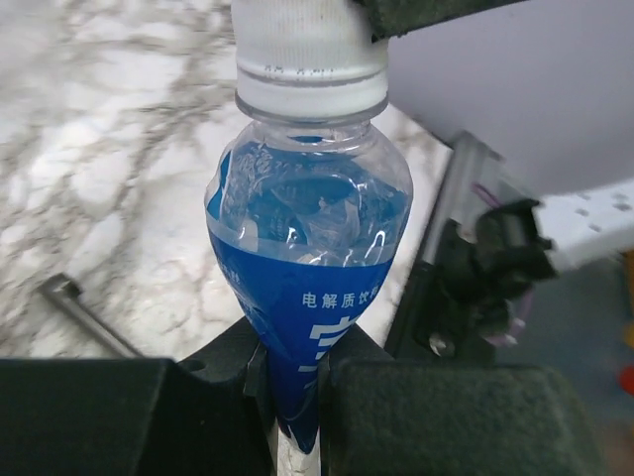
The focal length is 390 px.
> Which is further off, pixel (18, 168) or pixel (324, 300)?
pixel (18, 168)
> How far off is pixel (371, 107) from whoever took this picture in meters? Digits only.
0.08
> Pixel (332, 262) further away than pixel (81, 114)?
No.
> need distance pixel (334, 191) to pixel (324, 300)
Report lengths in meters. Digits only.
0.02
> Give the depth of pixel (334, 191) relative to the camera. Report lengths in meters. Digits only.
0.08
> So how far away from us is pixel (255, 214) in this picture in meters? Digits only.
0.08
